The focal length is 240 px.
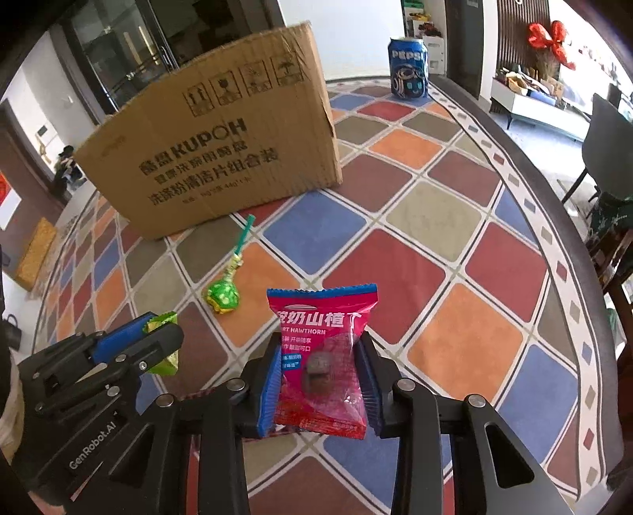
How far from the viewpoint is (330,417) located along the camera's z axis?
9.6 cm

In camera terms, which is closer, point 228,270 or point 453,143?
point 228,270

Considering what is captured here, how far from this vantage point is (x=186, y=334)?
174mm

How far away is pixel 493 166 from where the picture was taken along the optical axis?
0.20 meters

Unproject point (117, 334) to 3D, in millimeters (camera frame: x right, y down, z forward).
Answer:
(-129, 39, 112)

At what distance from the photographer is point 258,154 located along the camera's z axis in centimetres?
17.4

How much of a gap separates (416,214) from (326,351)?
0.14 metres

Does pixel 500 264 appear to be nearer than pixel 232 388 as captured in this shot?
No

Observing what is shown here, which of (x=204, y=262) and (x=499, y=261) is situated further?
(x=204, y=262)

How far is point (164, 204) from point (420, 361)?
252 mm

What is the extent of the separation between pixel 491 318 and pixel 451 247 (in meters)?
0.06

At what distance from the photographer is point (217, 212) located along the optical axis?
0.725 ft

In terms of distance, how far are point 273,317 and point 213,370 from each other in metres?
0.06

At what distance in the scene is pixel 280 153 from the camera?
0.18m

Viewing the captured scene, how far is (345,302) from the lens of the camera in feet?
0.36

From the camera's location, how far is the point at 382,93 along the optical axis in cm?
33.1

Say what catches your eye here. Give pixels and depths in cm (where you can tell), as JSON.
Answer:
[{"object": "table", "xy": [435, 258], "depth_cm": 16.5}, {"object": "red hawthorn snack packet", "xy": [323, 357], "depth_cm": 10.1}, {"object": "Pepsi can", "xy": [408, 67]}]

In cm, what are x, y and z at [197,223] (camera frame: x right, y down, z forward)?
(-12.8, -5.2, 22.9)
